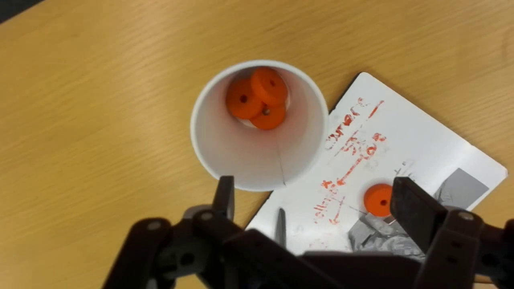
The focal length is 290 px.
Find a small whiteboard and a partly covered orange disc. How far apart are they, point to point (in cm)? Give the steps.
Small whiteboard: pixel (388, 141), depth ≈ 29.8 cm
Partly covered orange disc: pixel (377, 196), depth ≈ 31.0 cm
Difference across the image ≈ 5.7 cm
Depth difference = 31.0 - 29.8 = 1.2 cm
Total distance = sqrt(difference across the image^2 + depth difference^2) = sqrt(5.7^2 + 1.2^2) = 5.8 cm
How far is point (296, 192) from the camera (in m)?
0.320
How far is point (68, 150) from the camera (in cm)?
31.5
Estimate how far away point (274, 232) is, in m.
0.339
